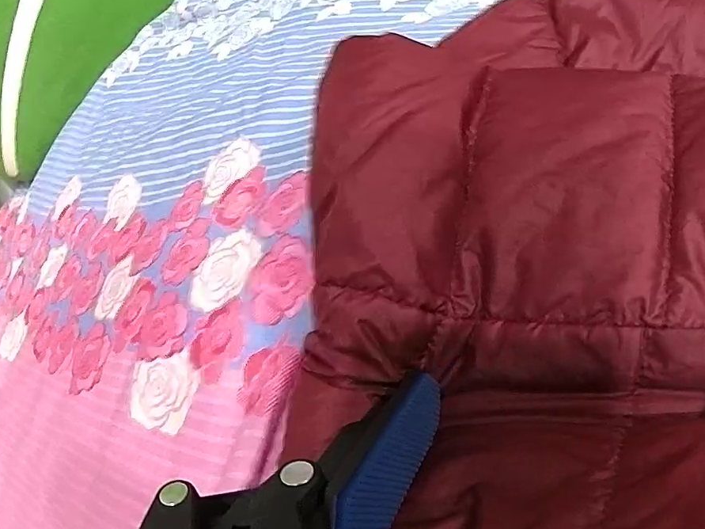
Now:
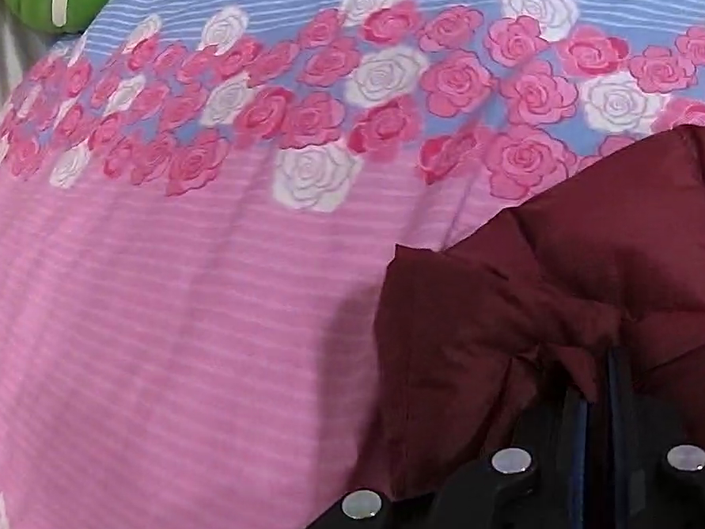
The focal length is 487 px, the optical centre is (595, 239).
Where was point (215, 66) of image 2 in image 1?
[112, 244]
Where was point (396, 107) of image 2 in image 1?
[228, 312]
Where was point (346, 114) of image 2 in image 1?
[189, 320]
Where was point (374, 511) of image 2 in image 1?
on the gripper
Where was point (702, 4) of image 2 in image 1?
hidden
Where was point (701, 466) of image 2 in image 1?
on the gripper
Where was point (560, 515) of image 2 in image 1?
on the gripper
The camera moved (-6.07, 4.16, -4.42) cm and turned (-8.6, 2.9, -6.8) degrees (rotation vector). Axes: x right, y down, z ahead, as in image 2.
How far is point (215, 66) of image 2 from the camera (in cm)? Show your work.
Same point in image 1: (112, 244)
Lens distortion: too large to triangulate
Estimated depth ≈ 18.6 cm
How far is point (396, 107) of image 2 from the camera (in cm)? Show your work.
Same point in image 1: (228, 312)
Lens distortion: too large to triangulate
Estimated depth ≈ 17.4 cm
